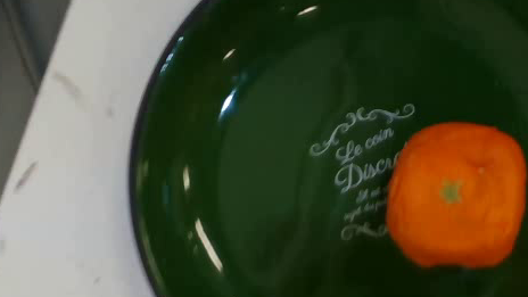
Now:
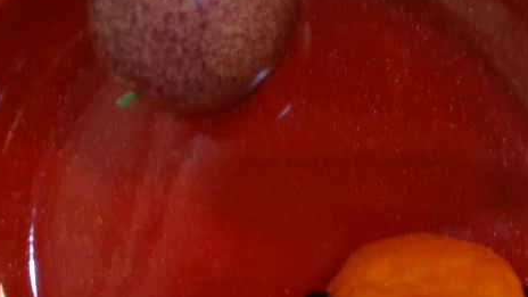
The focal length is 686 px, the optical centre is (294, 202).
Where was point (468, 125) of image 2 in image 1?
out of view
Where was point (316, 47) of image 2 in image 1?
out of view
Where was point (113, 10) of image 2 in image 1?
out of view
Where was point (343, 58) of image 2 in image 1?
out of view
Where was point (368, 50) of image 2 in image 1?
out of view
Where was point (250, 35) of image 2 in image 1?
out of view
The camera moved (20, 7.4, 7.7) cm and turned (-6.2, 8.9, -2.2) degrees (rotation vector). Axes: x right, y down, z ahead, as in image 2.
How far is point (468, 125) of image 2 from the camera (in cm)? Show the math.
Same point in image 1: out of view, so can't triangulate
Depth by eye ≈ 23.3 cm
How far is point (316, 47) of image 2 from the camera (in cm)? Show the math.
Same point in image 1: out of view, so can't triangulate
Depth by eye ≈ 23.7 cm
